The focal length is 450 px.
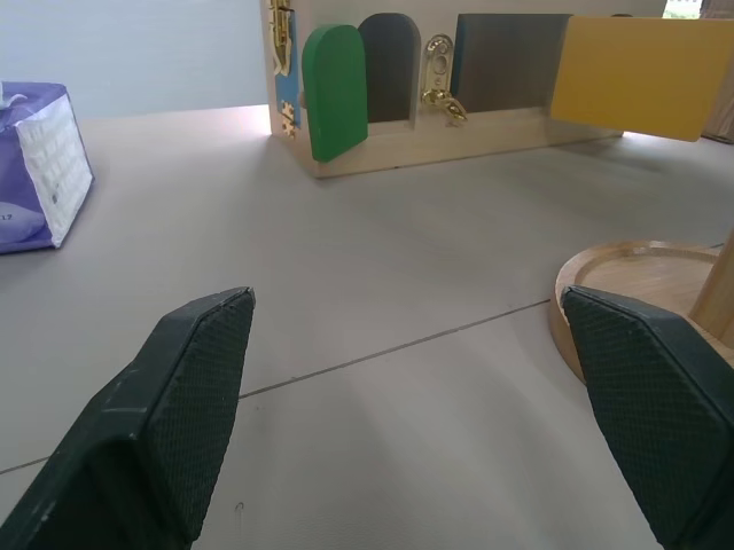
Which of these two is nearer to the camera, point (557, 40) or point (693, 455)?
point (693, 455)

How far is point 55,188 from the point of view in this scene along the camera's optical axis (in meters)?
0.22

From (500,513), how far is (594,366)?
1.80 inches

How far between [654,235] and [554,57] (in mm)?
172

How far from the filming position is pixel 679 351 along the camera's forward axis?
0.217ft

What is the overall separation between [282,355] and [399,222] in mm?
119

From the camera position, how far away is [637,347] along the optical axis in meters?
0.07

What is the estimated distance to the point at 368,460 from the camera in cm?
12.1

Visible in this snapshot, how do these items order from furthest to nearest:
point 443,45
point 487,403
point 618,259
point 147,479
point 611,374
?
point 443,45
point 618,259
point 487,403
point 611,374
point 147,479

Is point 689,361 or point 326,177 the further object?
point 326,177

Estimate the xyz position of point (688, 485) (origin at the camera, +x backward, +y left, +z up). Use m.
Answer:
(-0.062, -0.044, -0.029)

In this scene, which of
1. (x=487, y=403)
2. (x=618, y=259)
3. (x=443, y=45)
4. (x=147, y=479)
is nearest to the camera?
(x=147, y=479)

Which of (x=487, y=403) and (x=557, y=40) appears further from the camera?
(x=557, y=40)

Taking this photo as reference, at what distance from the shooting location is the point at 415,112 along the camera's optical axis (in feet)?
1.01

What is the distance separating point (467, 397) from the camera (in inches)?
5.59

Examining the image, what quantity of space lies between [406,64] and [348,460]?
10.24 inches

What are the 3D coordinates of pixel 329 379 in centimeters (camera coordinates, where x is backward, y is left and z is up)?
(-14.6, 1.2, -3.3)

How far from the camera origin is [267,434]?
4.97 inches

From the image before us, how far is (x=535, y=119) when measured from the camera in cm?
36.2

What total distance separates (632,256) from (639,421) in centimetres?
16.0

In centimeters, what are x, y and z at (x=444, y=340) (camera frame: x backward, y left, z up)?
(-16.4, -2.8, -2.3)

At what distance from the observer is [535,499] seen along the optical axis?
110 mm

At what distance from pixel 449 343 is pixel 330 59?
0.17 m
